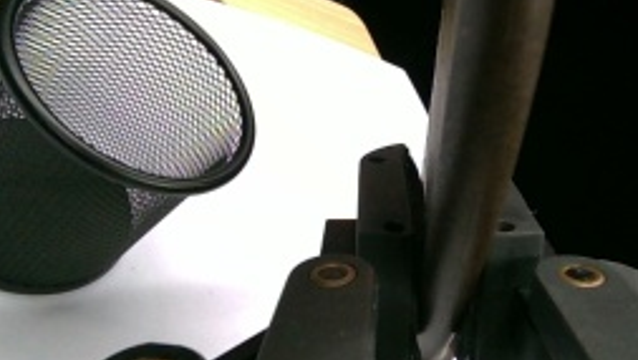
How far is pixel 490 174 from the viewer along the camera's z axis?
64 mm

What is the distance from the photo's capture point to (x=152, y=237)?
28.6cm

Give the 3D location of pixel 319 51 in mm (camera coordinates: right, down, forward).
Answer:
(2, -116, 501)

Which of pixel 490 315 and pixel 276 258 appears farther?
pixel 276 258

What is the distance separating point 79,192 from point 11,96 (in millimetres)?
35

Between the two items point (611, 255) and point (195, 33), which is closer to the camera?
point (195, 33)

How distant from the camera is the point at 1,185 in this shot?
19.0 centimetres

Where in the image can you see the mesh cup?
(74, 132)

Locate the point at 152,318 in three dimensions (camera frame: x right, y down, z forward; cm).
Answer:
(-7.6, 6.5, 26.4)

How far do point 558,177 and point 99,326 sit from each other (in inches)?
41.35

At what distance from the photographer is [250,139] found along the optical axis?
8.46 inches

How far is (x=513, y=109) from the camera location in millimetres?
59

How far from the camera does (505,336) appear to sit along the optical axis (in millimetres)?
82

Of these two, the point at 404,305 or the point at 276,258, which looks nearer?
the point at 404,305

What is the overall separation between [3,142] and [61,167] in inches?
0.81

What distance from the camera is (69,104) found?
0.745ft

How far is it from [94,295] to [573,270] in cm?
22.5

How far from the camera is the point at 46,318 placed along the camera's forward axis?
234 mm
